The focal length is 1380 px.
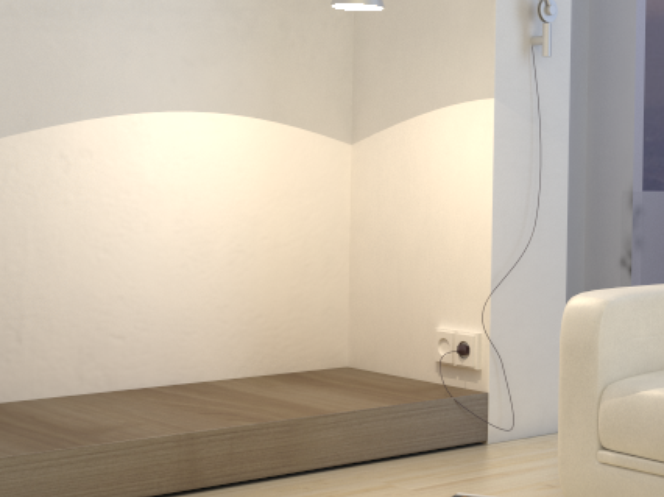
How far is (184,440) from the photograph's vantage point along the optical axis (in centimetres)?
366

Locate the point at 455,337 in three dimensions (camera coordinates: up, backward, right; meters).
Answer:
(-0.28, -4.41, 0.40)

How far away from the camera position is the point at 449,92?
4.45m

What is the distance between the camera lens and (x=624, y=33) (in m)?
7.13

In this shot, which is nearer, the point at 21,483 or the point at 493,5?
the point at 21,483

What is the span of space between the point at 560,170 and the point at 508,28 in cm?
51

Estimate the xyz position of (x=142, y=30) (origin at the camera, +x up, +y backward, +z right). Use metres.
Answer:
(0.68, -4.32, -0.58)

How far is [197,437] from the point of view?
12.1 feet

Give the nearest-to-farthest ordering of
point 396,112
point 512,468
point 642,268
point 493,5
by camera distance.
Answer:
point 512,468
point 493,5
point 396,112
point 642,268

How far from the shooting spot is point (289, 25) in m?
4.66

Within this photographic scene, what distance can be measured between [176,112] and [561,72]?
1251 millimetres

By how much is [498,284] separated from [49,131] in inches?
56.7

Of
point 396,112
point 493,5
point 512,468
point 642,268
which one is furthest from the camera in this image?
point 642,268

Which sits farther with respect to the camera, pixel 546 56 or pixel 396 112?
pixel 396 112

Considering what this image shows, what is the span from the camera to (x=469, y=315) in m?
4.40

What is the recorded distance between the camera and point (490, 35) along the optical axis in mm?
4295

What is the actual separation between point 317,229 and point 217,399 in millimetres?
834

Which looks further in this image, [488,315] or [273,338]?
[273,338]

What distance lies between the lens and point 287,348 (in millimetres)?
4732

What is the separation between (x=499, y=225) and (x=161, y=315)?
110cm

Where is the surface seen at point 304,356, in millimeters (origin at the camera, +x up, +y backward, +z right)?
(-366, -4778, -90)

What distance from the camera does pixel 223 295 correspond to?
4.56 m

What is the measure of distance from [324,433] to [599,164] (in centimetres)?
377
